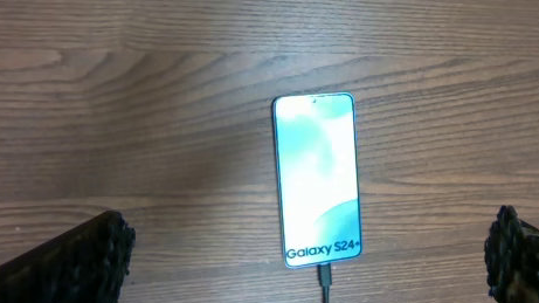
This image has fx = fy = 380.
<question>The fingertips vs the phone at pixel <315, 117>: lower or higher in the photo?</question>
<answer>Lower.</answer>
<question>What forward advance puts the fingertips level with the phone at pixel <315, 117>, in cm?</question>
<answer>23 cm.</answer>
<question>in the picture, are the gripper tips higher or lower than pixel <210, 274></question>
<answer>Higher.</answer>
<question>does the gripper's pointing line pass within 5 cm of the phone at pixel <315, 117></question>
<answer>No.</answer>
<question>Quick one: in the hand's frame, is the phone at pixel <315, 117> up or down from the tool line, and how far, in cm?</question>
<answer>10 cm down.</answer>
